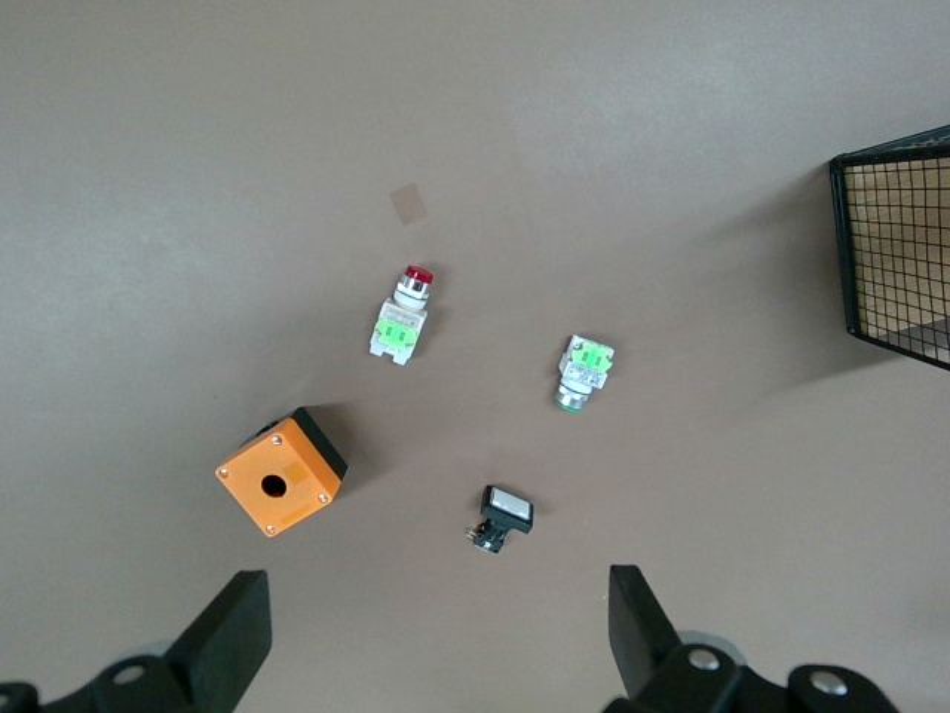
Before I do anything, I need to know how wide the orange box is.
Answer:
0.090 metres
Guess how far the orange box is from the lens.
Answer:
0.484 metres
